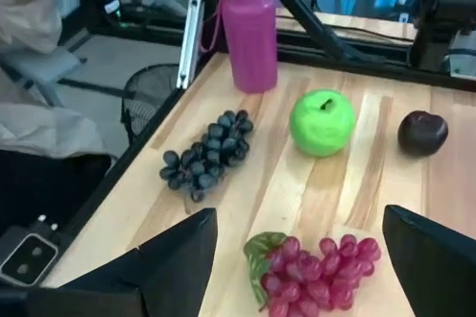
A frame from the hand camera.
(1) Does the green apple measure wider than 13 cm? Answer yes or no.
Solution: No.
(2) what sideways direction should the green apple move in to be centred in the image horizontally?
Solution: Left.
